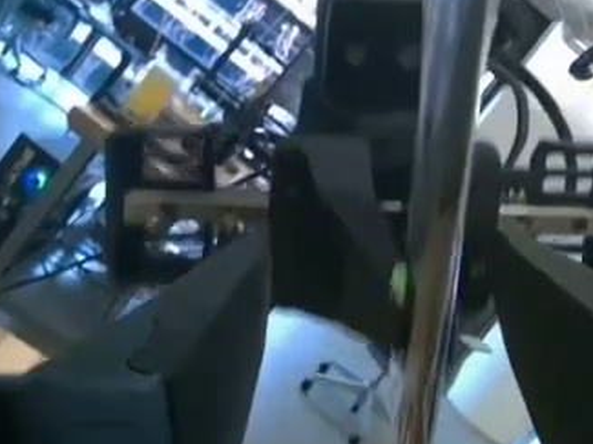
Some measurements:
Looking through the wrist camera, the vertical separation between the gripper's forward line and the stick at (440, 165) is 0.7 in up.
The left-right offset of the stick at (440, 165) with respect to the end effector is 0.3 in right.
